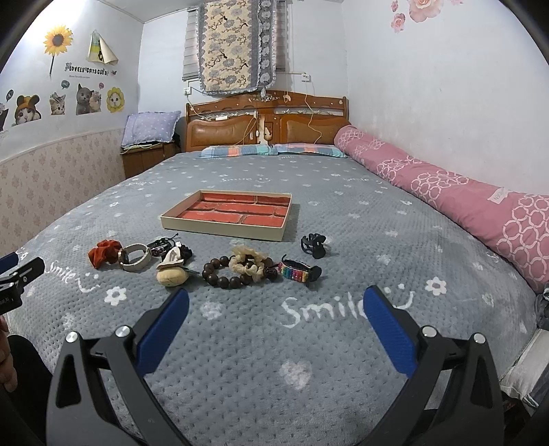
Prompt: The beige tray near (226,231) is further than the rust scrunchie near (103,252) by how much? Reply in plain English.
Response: Relative to the rust scrunchie near (103,252), the beige tray near (226,231) is further back by 6.0 inches.

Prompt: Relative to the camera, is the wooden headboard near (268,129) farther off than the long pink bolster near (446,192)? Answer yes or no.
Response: Yes

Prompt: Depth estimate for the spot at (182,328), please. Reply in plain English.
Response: From the viewpoint of this photo, the spot at (182,328) is 9.5 inches away.

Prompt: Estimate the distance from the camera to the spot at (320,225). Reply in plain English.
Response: The distance from the camera to the spot at (320,225) is 21.1 inches.

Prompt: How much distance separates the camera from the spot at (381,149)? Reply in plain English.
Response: The range from the camera to the spot at (381,149) is 49.3 inches.

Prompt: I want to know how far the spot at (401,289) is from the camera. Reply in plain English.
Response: Looking through the camera, the spot at (401,289) is about 12.0 inches away.

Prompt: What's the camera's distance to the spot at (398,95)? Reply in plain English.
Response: From where the picture was taken, the spot at (398,95) is about 41.5 inches away.

